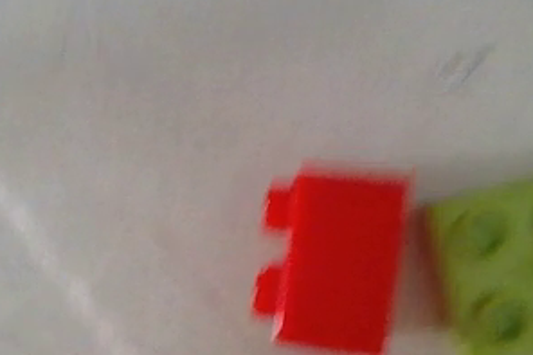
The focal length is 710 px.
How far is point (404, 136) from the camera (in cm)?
14.8
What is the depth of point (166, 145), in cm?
15.7
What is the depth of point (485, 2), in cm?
14.4
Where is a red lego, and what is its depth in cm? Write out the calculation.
Location: (330, 296)
Endpoints: (318, 347), (340, 174)
Span in pixels = sqrt((340 - 318)**2 + (347 - 174)**2) = 174 px
True span ~ 3.0 cm
Depth = focal length * true span / span in pixels = 710 * 3.0 / 174 = 12.2 cm
